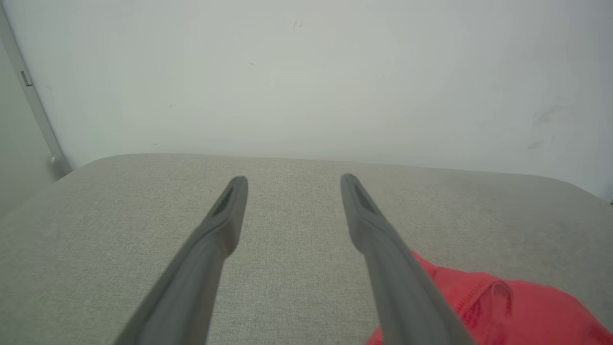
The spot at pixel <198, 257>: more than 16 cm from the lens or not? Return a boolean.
false

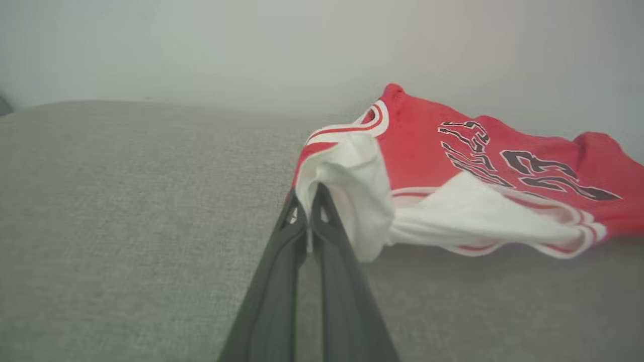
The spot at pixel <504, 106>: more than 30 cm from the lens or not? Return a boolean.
true

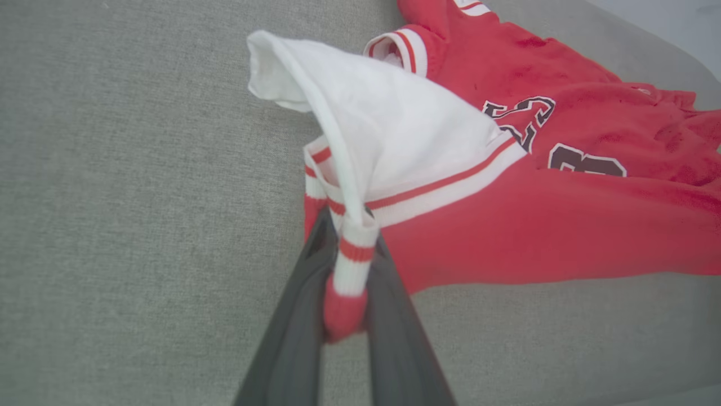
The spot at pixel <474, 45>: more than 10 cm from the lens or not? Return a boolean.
true

